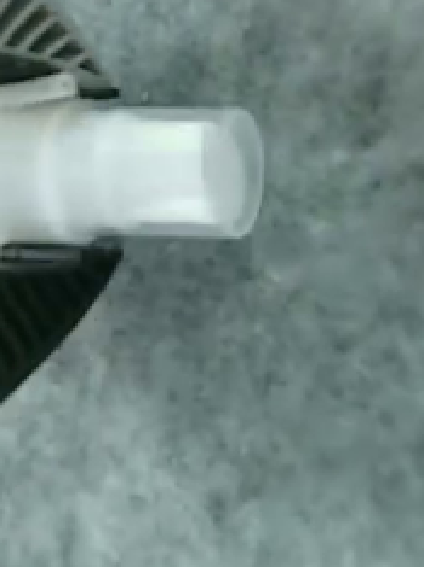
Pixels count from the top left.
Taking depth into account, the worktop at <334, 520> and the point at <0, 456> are 5.6 centimeters apart.
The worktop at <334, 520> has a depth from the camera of 11.4 centimeters.
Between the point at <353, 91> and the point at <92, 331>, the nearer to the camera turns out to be the point at <353, 91>.
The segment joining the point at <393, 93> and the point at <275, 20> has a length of 2.0 centimeters.
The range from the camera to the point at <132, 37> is 11.7 centimeters.
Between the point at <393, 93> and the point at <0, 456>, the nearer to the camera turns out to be the point at <393, 93>.
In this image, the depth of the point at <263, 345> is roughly 11.5 centimeters.
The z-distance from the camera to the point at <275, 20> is 11.0 centimeters.
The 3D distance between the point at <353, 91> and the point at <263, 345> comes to 3.8 centimeters.
